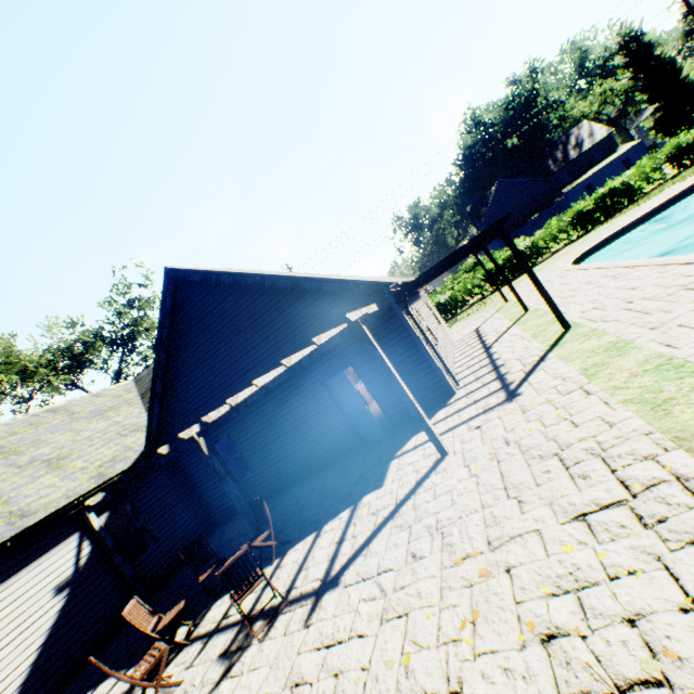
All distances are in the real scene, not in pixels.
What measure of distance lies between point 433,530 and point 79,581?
9731 mm

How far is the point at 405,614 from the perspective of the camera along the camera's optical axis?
3713 mm

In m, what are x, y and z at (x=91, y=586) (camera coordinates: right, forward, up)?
(-6.66, 9.05, -6.23)

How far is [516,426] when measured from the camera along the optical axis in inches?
229

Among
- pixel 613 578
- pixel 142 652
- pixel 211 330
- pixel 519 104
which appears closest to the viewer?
pixel 613 578

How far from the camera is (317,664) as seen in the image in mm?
3836

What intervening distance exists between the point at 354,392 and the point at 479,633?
22.1ft

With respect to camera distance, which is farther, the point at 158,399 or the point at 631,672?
the point at 158,399

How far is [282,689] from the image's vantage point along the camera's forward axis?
3.82 meters

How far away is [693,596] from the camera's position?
234cm

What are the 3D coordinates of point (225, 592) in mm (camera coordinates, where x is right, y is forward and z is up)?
(-2458, 6992, -4949)

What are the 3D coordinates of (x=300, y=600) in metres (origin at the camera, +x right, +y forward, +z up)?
(-0.68, 5.13, -3.74)

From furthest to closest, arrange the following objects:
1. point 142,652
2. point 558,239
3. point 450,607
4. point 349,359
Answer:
point 558,239, point 349,359, point 142,652, point 450,607

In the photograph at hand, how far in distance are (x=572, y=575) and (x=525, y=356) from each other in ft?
21.3

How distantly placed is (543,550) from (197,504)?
12.4 m

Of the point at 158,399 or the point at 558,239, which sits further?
the point at 558,239

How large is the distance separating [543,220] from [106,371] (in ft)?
203

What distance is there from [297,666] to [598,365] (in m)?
6.27

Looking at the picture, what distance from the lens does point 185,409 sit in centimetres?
1207

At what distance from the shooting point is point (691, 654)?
210 centimetres

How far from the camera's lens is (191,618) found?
6.86 meters

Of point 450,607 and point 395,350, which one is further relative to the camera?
point 395,350

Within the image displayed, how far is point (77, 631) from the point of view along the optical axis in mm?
8383
